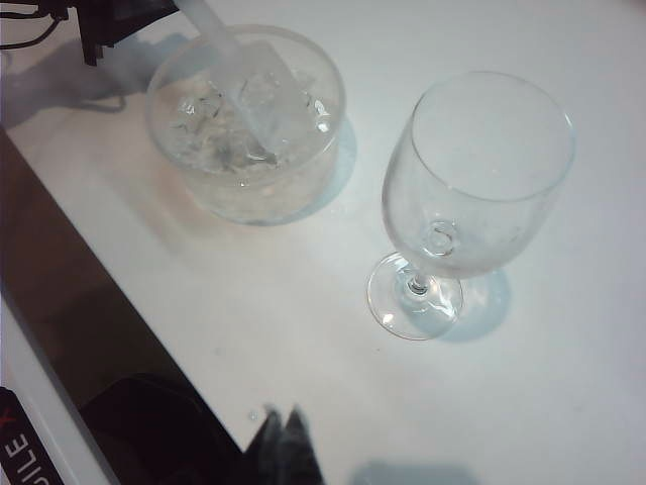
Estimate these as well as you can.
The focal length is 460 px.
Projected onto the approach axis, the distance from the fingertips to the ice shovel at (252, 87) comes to 0.332 m.
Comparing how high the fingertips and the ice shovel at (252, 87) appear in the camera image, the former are lower.
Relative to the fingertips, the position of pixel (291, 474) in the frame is lower.
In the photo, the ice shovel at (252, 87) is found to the left of the gripper.
